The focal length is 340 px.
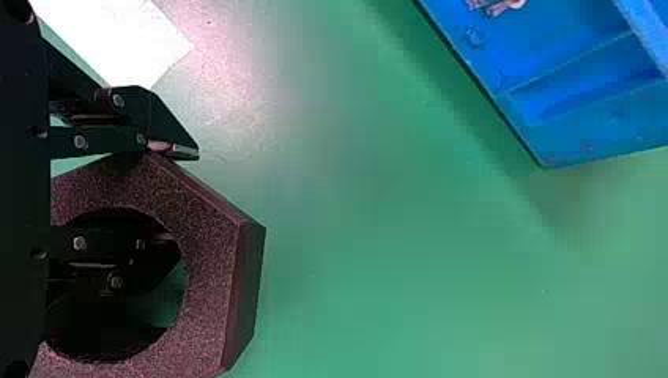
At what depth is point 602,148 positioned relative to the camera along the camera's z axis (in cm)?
22.8

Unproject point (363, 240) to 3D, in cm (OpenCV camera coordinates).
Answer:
(1.7, 3.0, 21.2)

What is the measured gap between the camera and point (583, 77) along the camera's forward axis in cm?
21.0

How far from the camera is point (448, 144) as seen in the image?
24.7 cm

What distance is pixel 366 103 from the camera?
22.6cm

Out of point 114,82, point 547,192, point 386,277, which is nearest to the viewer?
point 114,82

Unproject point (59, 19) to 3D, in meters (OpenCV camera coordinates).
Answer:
(-0.138, -0.086, 0.167)

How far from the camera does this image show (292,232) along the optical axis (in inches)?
7.71

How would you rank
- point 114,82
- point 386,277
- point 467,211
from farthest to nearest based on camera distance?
point 467,211 → point 386,277 → point 114,82

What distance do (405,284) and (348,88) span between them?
0.132m

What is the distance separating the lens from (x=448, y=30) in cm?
24.4

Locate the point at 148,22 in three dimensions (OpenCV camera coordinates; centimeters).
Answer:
(-10.1, -9.2, 18.3)

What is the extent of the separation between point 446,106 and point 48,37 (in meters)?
0.239

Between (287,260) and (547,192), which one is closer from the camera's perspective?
(287,260)

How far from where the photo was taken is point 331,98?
0.712ft

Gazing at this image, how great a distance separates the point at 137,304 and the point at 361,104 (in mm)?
171

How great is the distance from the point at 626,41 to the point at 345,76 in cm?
15.7

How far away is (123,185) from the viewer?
0.403 ft

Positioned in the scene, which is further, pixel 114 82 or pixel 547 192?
pixel 547 192

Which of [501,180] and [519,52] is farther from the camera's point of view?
[501,180]

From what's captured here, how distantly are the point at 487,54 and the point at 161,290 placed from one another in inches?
10.13

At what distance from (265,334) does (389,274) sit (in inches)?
3.26

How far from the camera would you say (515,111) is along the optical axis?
25.1cm
